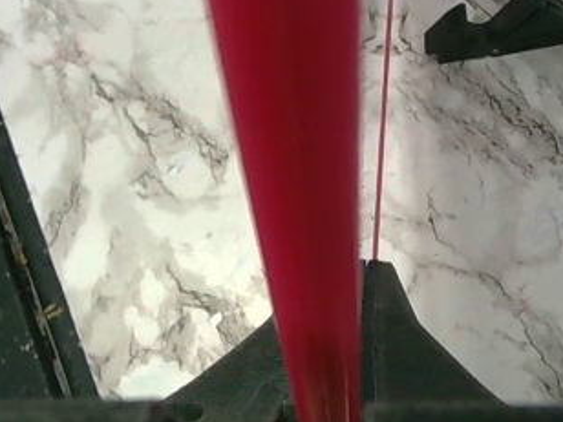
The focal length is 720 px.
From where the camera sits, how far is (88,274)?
16.33 inches

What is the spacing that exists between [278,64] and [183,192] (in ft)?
1.174

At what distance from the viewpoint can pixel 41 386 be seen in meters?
0.401

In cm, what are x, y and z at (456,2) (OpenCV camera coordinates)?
(9.5, -11.4, 37.9)

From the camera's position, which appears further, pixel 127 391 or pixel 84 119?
pixel 84 119

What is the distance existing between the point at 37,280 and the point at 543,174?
0.286 meters

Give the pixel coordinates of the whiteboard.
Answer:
[271,72]

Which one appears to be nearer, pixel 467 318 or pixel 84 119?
pixel 467 318

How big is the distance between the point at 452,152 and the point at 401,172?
1.08 inches

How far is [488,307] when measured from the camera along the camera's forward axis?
12.41 inches

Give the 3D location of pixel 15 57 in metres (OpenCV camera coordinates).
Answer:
(-0.177, -0.104, 0.507)

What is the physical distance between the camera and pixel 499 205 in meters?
0.329

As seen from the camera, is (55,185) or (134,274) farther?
(55,185)

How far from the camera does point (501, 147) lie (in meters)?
0.339

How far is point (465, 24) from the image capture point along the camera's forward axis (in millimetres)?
360

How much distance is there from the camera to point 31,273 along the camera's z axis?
0.434 meters

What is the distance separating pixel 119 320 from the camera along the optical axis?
39.6cm

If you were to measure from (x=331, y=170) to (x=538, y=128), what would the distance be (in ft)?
0.985
